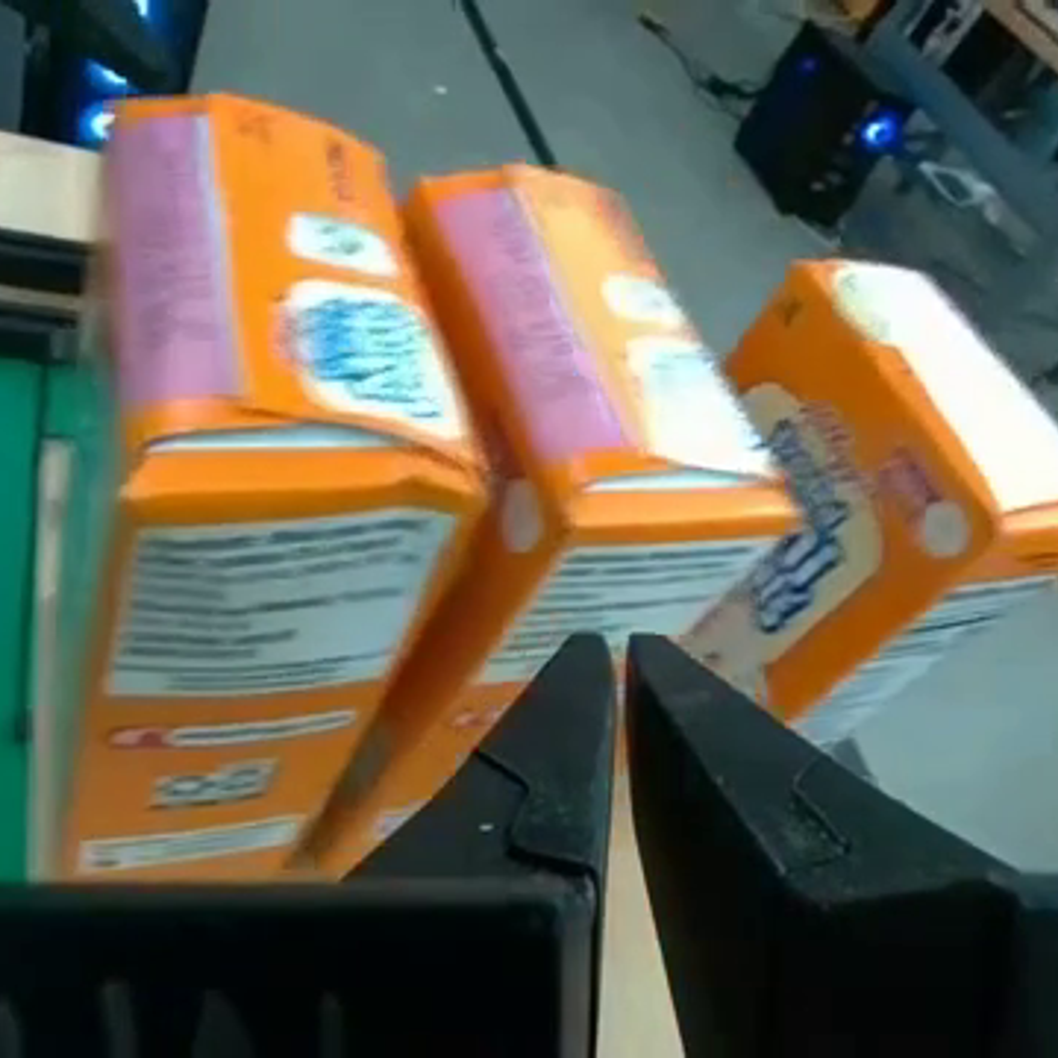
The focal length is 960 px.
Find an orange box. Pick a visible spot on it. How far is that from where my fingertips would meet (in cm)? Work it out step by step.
Where the fingertips would meet: at (641, 693), depth ≈ 10.9 cm
Orange box: at (298, 501), depth ≈ 10.2 cm
Ahead = object depth - fingertip depth = 10.2 - 10.9 = -0.7 cm
Right of the fingertips ≈ -3.7 cm
Down from the fingertips ≈ -2.2 cm
Distance = √(ahead² + right² + down²) = √((-0.7)² + (-3.7)² + (-2.2)²) = 4.4 cm
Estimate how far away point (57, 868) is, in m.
0.16
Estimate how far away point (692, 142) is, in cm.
317.4
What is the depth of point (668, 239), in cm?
263.1
